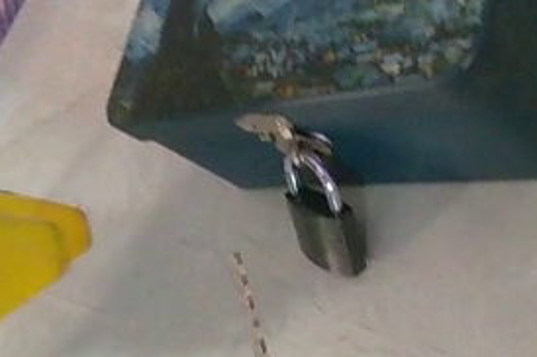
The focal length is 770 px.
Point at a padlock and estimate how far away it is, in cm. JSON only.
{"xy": [326, 224], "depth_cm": 27.9}
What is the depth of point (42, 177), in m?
0.494
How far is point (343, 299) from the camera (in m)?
0.297
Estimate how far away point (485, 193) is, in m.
0.273
